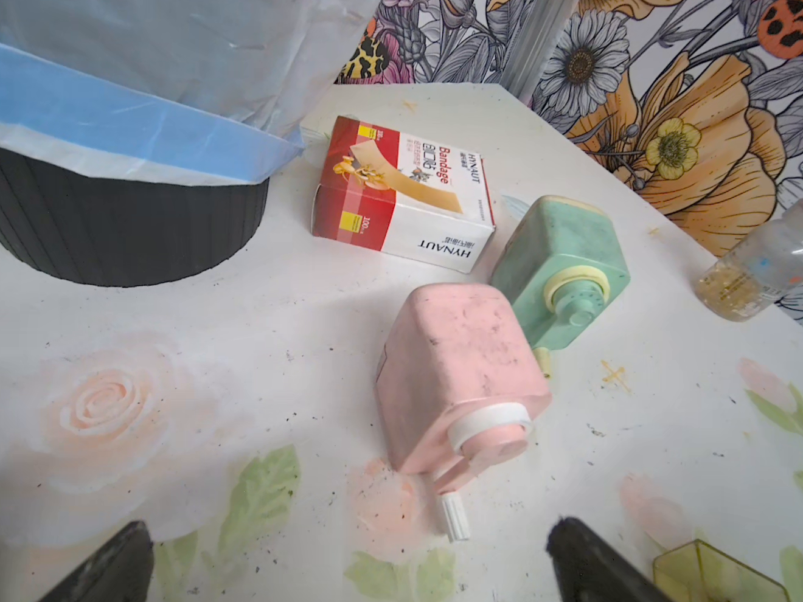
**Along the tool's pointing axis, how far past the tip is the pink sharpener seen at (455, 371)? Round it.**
8 cm.

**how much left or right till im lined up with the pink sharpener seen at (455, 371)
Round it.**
Right 4 cm.

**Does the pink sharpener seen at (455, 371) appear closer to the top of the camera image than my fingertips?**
Yes.

